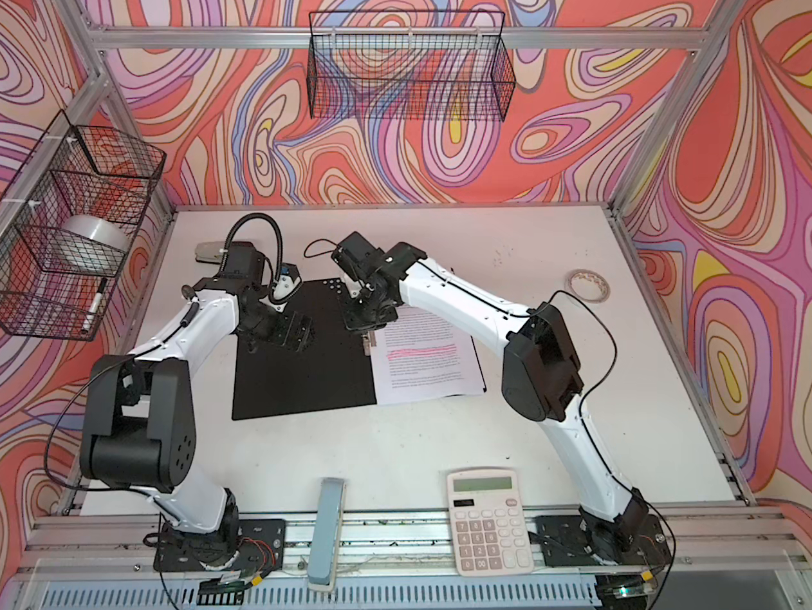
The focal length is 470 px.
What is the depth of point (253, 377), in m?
0.931
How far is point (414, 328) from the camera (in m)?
1.002
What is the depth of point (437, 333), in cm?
99.6
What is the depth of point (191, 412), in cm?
49.8
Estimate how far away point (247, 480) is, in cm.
86.0
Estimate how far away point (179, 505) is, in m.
0.543
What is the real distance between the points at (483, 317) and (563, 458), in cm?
23.8
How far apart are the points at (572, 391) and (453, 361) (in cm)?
35.3
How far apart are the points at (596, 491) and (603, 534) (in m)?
0.082
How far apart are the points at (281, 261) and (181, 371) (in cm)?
38.5
